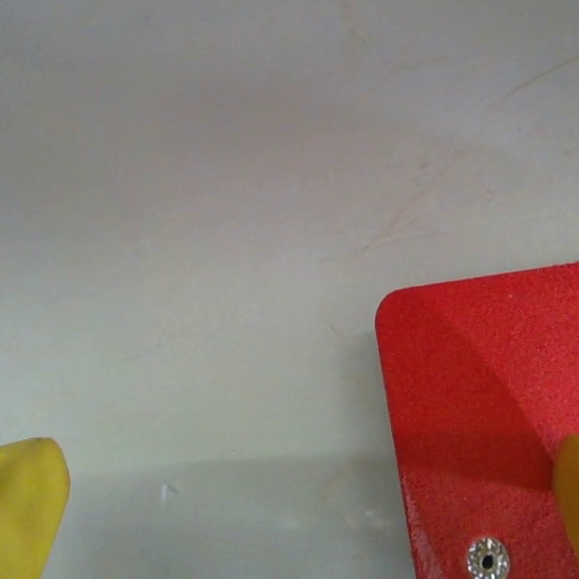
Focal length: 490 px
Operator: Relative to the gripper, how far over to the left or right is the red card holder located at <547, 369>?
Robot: 5 centimeters right.
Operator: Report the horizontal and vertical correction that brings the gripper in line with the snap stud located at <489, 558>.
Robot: 4 centimeters right / 2 centimeters down.
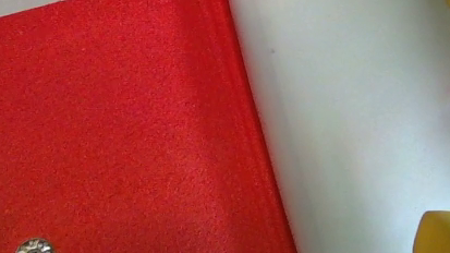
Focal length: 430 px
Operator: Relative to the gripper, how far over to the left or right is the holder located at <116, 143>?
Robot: 2 centimeters left.
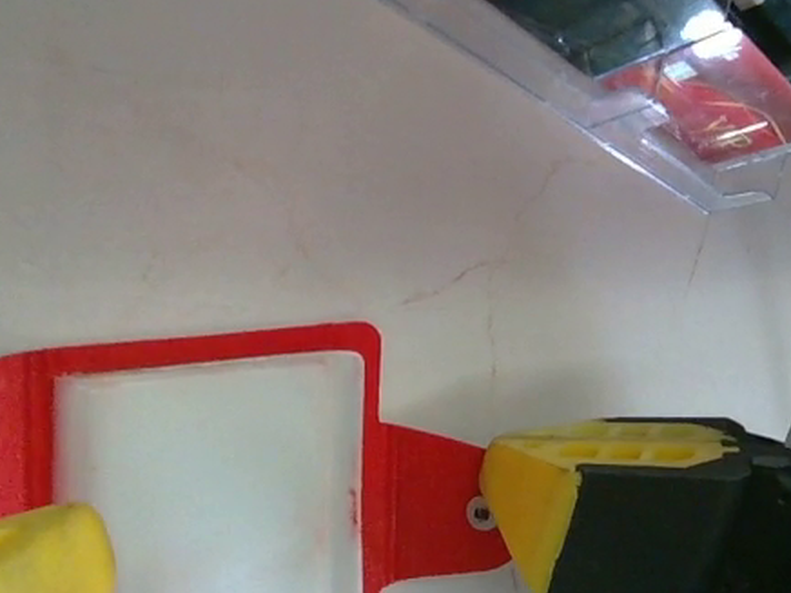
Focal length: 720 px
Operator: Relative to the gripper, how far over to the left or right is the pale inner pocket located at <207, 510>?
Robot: 6 centimeters left.
